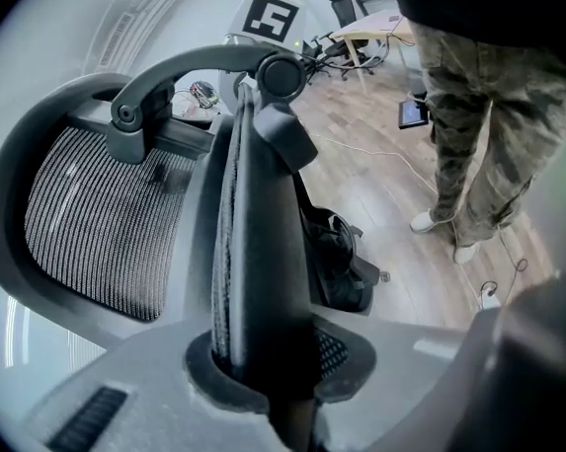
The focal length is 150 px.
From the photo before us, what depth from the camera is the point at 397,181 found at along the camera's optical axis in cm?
87.6

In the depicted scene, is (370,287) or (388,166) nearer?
(370,287)

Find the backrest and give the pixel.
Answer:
[107, 222]

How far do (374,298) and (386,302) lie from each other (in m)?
0.074

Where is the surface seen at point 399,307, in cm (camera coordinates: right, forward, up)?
(66.4, 66.2, -45.3)

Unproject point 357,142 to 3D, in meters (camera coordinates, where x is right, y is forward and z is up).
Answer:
(0.653, 1.154, 0.733)

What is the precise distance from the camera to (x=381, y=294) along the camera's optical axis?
29.54 inches

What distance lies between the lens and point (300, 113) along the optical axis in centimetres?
181.7

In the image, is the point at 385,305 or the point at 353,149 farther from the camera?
the point at 353,149

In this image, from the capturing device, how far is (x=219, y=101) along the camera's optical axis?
5.135 ft

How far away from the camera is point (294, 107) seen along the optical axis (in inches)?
78.53

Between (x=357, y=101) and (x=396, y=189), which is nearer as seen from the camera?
(x=396, y=189)

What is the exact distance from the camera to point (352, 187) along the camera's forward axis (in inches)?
42.60

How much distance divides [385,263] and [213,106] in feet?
8.340

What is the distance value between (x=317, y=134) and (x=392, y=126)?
2.494ft

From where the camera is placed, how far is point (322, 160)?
1.336 metres

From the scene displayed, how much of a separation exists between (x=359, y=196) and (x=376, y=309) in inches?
29.92

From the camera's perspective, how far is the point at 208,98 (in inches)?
57.35
